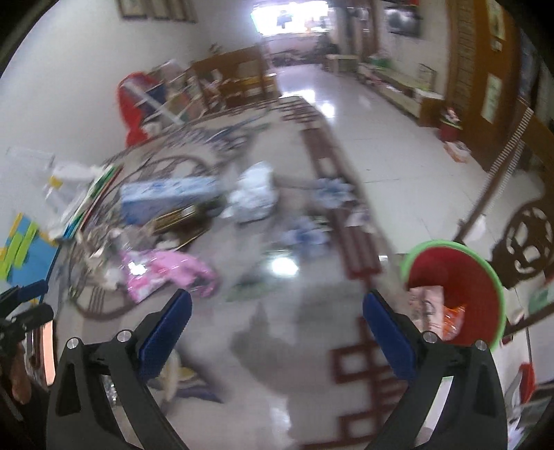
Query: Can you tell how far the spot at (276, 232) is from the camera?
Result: It's roughly 11 inches from the lens.
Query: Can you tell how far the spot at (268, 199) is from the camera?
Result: It's roughly 11 inches from the lens.
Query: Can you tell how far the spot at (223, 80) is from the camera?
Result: It's roughly 37 inches from the lens.
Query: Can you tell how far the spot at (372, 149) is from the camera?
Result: It's roughly 62 inches from the lens.
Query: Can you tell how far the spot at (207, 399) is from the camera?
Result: It's roughly 6 inches from the lens.
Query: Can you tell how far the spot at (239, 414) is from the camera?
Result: It's roughly 6 inches from the lens.
